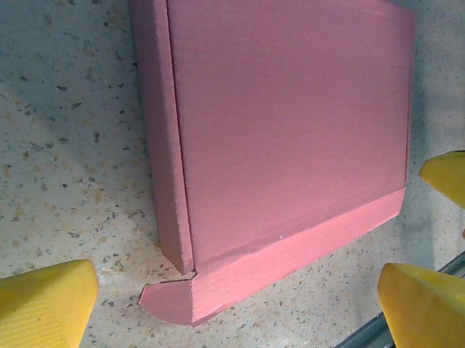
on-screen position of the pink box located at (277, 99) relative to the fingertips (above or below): above
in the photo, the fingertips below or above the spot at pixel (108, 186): below
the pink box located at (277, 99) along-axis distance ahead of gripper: 69 mm
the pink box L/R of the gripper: right
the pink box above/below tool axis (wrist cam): up by 43 mm
